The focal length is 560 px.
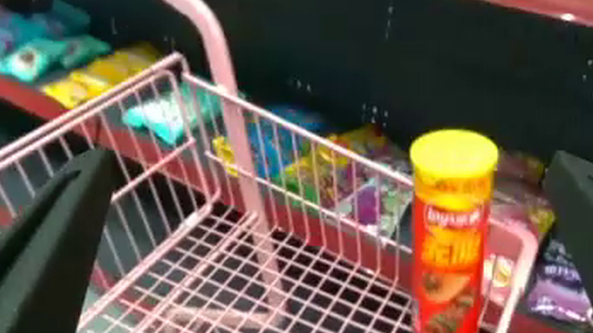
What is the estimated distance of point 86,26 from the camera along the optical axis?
1.28 meters

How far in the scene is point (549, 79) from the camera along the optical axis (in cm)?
83.3

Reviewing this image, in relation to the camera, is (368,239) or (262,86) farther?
(262,86)

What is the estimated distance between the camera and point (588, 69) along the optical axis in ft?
2.62

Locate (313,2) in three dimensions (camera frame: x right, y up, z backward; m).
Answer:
(0.029, 0.281, -0.970)

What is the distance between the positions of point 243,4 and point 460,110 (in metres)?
0.44

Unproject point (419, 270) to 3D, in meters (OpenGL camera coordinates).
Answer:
(0.110, -0.094, -0.494)

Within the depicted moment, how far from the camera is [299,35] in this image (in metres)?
1.01

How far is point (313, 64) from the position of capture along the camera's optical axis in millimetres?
1026

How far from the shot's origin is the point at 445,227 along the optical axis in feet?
1.49

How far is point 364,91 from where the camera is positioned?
3.280ft

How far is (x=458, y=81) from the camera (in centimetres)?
90.3

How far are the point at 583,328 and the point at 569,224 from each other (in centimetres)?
64.8

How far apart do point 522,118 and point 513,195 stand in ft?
0.40

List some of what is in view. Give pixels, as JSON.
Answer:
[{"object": "cart basket", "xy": [257, 323]}]

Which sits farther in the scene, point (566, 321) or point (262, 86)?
point (262, 86)

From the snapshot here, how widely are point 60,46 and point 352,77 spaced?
623 millimetres

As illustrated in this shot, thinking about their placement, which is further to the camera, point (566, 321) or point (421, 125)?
point (421, 125)
